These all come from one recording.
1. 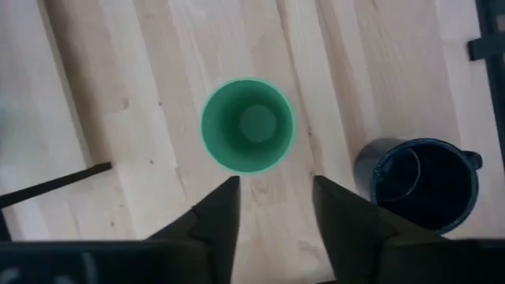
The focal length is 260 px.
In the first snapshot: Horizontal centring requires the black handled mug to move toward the left.
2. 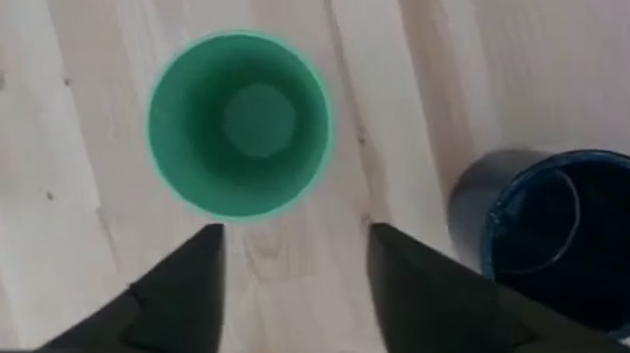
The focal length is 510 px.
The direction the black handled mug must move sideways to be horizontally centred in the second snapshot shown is left.
